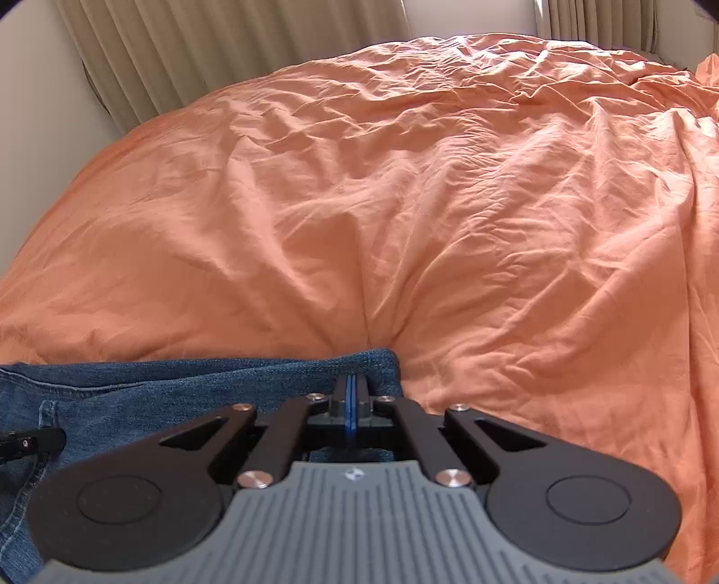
front-most of the wrinkled orange sheet seen at (404, 201), the spot at pixel (345, 146):
The wrinkled orange sheet seen at (404, 201).
camera-to-spot at pixel (324, 120) distance:
13.4 inches.
the spot at pixel (153, 322) depth (from camera):
7.9 inches.
viewer distance to the spot at pixel (305, 211):
8.9 inches.
